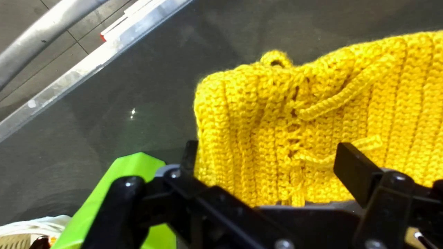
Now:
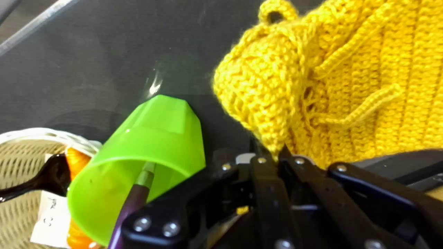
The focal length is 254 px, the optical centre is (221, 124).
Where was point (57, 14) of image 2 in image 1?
[37, 115]
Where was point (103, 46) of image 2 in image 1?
[81, 137]
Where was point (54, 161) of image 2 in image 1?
[39, 241]
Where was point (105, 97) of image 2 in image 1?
[85, 178]
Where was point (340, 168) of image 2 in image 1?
on the gripper
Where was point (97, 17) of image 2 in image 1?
[73, 114]
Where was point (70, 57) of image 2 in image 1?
[51, 149]
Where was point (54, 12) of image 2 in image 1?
[35, 113]
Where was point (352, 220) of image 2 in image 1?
on the gripper
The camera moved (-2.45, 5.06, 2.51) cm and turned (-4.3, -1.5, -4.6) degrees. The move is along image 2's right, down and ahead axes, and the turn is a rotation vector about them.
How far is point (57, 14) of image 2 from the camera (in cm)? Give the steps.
Same point in image 1: (37, 115)
Lens distortion: small
Without the rotation = (37, 115) rotated by (4.3, 1.5, 4.6) degrees = (48, 82)
Parallax in y = 82 − 14 = 68 px
Pixels from centre = 82 − 124 = -42 px
Depth = (focal length × move down − pixels from centre × move ahead) / parallax = (254 × 5.06 − (-42) × 2.51) / 68 = (1285.24 − (-105.42)) / 68 = 1390.66 / 68 = 20.5 cm
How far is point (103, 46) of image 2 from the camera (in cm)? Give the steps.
Same point in image 1: (81, 137)
Lens distortion: small
Without the rotation = (81, 137) rotated by (4.3, 1.5, 4.6) degrees = (90, 107)
Parallax in y = 107 − 46 = 61 px
Pixels from centre = 107 − 124 = -17 px
Depth = (focal length × move down − pixels from centre × move ahead) / parallax = (254 × 5.06 − (-17) × 2.51) / 61 = (1285.24 − (-42.67)) / 61 = 1327.91 / 61 = 21.8 cm
